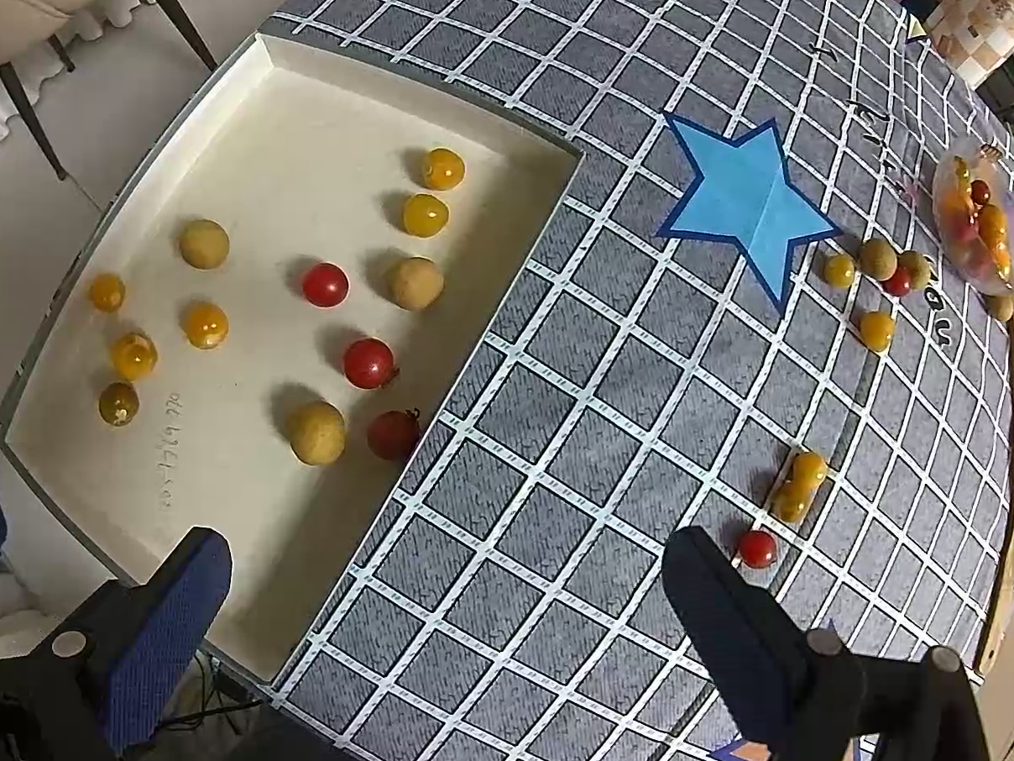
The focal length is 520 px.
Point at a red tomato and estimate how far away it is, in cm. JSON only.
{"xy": [366, 363], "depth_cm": 22.3}
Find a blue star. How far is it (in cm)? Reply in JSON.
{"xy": [739, 200], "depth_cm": 25.0}
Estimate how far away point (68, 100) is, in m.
0.93
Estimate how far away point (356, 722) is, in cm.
21.9
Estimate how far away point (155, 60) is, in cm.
92.7
